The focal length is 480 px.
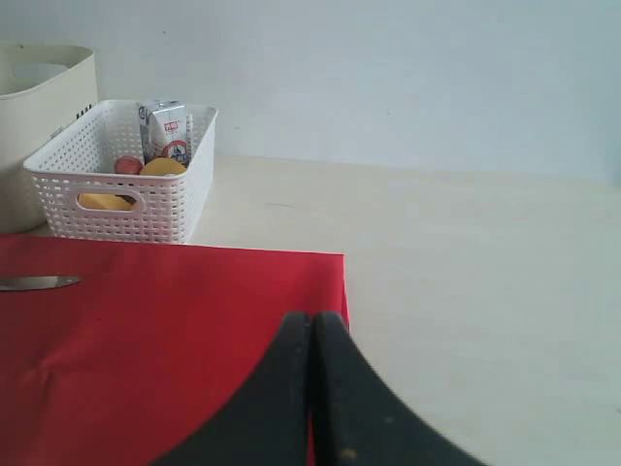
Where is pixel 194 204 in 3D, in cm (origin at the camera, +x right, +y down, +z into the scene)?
(-12.1, -1.0, 50.8)

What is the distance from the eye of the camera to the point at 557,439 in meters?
0.329

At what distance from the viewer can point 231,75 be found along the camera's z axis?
0.643 metres

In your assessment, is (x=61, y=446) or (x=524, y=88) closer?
(x=61, y=446)

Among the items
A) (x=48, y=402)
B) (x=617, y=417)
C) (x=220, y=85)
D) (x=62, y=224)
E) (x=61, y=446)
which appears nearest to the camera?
(x=61, y=446)

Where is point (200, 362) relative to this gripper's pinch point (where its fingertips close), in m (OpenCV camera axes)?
(-0.079, 0.078, 0.234)

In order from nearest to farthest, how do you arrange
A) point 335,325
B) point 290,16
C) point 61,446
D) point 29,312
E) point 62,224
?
1. point 335,325
2. point 61,446
3. point 29,312
4. point 62,224
5. point 290,16

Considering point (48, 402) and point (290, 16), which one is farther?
point (290, 16)

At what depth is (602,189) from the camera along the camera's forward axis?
669 mm

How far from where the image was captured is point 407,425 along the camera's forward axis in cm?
7.1

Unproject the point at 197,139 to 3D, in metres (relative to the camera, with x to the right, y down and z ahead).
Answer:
(-0.144, -0.097, 0.621)

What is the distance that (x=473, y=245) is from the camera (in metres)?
0.530

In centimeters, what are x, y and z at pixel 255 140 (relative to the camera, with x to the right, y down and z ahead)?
(-7.6, -10.6, 69.1)

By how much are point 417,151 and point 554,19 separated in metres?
0.224

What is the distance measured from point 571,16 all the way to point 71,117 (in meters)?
0.584

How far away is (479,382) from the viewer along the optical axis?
367 millimetres

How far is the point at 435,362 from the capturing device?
38.0 centimetres

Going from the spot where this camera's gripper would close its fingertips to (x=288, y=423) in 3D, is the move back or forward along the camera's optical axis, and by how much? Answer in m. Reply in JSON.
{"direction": "back", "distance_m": 0.049}

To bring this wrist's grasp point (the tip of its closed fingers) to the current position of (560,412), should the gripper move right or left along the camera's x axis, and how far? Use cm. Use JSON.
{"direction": "right", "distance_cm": 18.2}

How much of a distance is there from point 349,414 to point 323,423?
13 millimetres

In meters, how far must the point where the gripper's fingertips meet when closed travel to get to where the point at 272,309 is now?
0.288

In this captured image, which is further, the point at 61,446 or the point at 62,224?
the point at 62,224

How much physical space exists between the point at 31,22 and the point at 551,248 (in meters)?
0.699

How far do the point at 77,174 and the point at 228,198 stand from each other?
194mm

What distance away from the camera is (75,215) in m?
0.450

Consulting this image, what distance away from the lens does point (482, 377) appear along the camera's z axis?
0.371 meters

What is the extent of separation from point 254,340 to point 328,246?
16.4 cm
